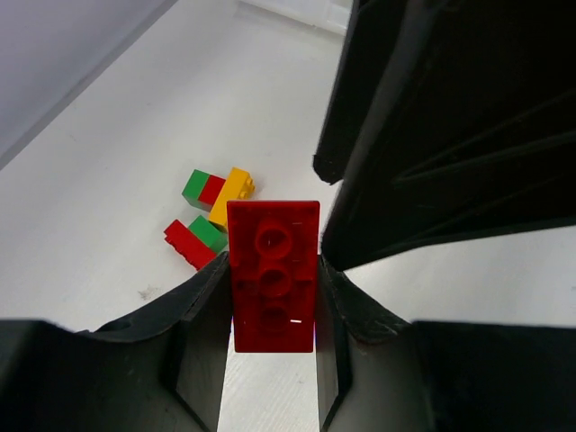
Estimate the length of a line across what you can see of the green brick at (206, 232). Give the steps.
Actual size ≈ 4.1 cm
Edge pixels: (193, 221), (224, 247)
Size in pixels = √((224 − 193)² + (247 − 221)²) = 40 px
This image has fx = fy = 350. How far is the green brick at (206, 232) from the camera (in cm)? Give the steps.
Depth = focal length × actual size ÷ size in pixels = 350 × 4.1 ÷ 40 = 35.9 cm
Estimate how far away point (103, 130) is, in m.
0.437
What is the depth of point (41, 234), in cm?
39.4
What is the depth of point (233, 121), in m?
0.428
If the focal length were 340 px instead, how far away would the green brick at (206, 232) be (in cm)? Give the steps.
Depth = focal length × actual size ÷ size in pixels = 340 × 4.1 ÷ 40 = 34.8 cm
